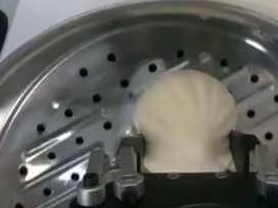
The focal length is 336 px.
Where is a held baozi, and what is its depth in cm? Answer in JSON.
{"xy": [185, 119], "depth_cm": 21.9}
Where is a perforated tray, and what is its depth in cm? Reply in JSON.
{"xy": [70, 136], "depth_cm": 25.8}
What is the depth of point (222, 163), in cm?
21.6
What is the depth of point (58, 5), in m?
0.41
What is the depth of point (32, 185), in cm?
25.7
